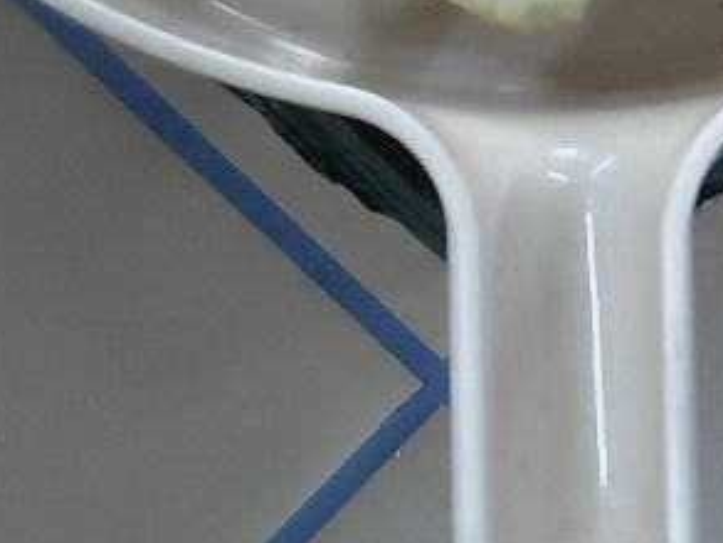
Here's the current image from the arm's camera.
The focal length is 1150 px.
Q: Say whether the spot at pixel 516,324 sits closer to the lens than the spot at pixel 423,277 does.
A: yes
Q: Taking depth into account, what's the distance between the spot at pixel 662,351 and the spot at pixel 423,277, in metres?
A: 0.261 meters
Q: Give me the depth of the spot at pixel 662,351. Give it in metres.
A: 0.133 meters
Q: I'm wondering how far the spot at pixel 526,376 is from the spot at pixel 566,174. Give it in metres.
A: 0.026 meters
